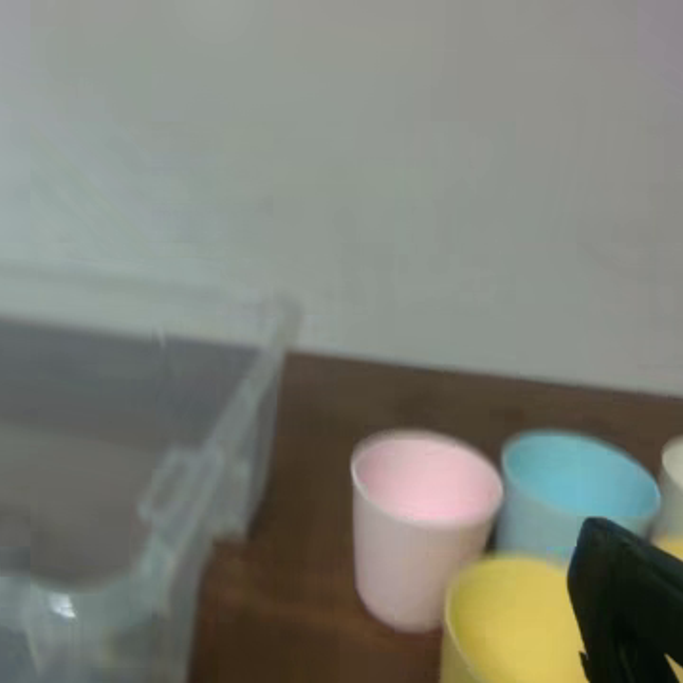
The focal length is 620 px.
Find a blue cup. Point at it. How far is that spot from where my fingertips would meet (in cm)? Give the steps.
Where the fingertips would meet: pixel (266, 565), depth ≈ 9.5 cm
Blue cup: pixel (573, 480), depth ≈ 35.4 cm
Ahead = object depth - fingertip depth = 35.4 - 9.5 = 25.9 cm
Right of the fingertips ≈ 17.7 cm
Down from the fingertips ≈ 4.7 cm
Total distance = √(ahead² + right² + down²) = √(25.9² + 17.7² + 4.7²) = 31.7 cm
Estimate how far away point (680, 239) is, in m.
0.532
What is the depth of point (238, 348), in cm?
40.0
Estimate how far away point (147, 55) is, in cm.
54.8
